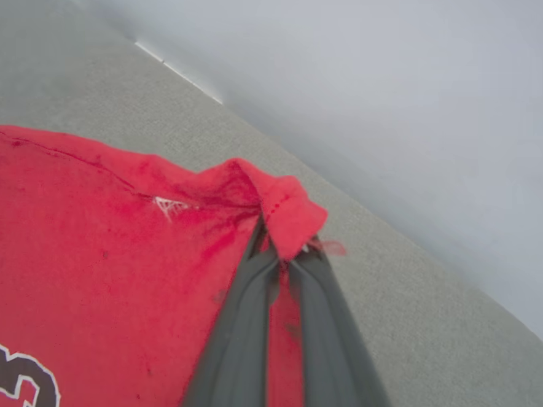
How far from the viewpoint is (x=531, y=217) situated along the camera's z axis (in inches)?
15.97

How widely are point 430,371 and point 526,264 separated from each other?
0.31 m

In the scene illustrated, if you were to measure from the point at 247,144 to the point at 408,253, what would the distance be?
0.24 metres

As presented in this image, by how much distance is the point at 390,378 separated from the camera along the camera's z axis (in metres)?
0.27

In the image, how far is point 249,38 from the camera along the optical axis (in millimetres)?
485

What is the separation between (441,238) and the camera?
526 mm

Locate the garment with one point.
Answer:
(282,209)

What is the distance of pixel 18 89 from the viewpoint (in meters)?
0.33

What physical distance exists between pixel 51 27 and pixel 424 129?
538 mm

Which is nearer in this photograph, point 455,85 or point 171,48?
point 455,85

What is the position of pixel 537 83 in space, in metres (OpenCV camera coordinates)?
(0.287, -0.130, 0.305)

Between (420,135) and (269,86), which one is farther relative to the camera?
(269,86)

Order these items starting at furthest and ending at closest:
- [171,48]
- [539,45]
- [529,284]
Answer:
[171,48] > [529,284] > [539,45]

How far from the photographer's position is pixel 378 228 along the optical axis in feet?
1.19

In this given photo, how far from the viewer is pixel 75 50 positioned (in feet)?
1.28

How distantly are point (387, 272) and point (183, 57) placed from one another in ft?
1.83

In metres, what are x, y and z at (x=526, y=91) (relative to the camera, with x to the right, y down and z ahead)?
(0.283, -0.125, 0.316)

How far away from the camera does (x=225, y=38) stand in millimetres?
514
